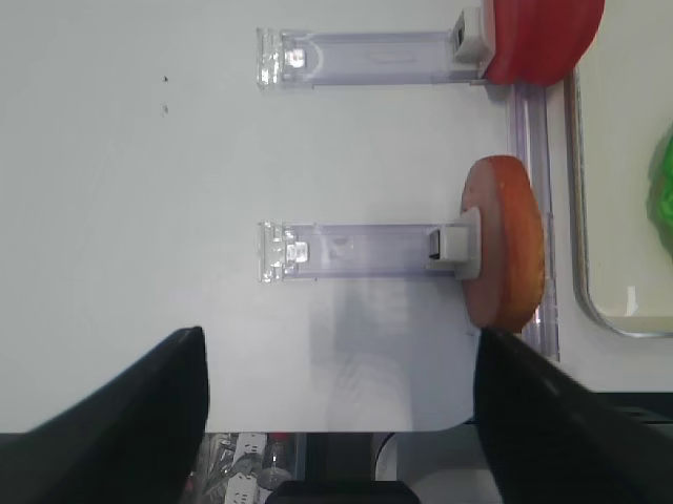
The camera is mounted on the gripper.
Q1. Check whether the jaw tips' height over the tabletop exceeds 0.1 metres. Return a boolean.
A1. True.

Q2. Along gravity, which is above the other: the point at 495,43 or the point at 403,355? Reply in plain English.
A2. Of the point at 495,43 and the point at 403,355, the point at 495,43 is higher.

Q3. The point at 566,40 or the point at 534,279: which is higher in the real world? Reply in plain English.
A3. The one that's higher is the point at 534,279.

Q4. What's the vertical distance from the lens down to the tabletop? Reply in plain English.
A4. The lens's height over the tabletop is 0.333 metres.

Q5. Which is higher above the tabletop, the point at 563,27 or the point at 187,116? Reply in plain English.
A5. The one that's higher is the point at 563,27.

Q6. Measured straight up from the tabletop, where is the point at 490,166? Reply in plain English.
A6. Relative to the tabletop, the height of the point at 490,166 is 0.078 metres.

